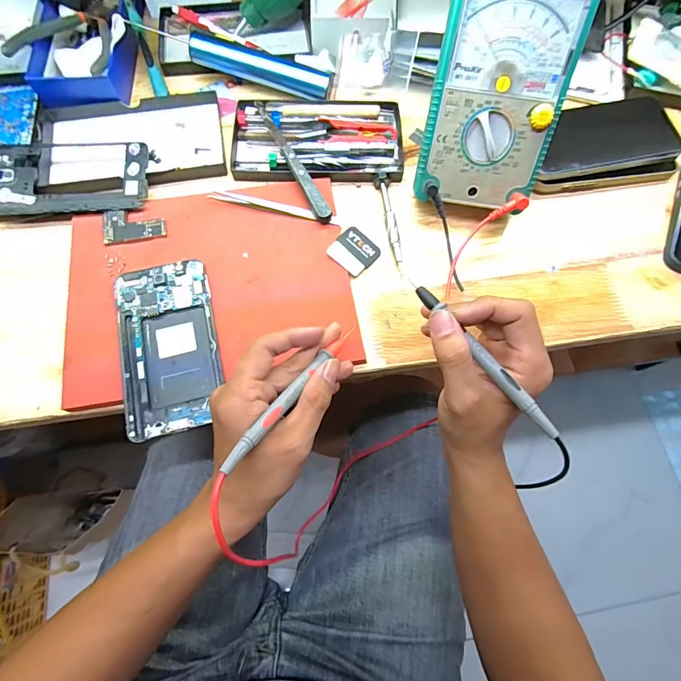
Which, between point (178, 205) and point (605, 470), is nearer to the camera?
point (178, 205)

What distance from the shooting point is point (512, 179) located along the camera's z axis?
351 millimetres

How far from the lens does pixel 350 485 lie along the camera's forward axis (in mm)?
492

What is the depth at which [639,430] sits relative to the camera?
1.003m

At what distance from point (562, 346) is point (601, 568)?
35.45 inches

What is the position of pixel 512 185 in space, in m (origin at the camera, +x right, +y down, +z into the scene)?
(0.157, -0.141, 0.354)

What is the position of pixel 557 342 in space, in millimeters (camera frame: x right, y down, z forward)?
(198, 1, 353)

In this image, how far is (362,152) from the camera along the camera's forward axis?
396mm

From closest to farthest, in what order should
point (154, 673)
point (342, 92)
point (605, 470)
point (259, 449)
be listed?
1. point (259, 449)
2. point (154, 673)
3. point (342, 92)
4. point (605, 470)

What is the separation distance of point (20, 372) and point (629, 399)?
123.5 centimetres

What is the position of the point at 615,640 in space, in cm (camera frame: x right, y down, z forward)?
(72.3, 78.7, 101.6)

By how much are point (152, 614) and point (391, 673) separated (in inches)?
10.40

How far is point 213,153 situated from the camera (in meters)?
0.400

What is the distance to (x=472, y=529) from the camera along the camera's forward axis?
303 millimetres

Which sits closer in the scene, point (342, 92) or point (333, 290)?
point (333, 290)

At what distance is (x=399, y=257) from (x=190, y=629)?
41.3cm

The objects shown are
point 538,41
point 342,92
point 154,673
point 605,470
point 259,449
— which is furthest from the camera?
point 605,470

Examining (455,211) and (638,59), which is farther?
(638,59)

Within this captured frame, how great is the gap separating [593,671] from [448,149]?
434mm

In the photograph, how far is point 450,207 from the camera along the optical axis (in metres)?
0.394

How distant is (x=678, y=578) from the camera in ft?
2.992

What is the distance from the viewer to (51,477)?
986mm

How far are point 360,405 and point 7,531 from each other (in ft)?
2.254
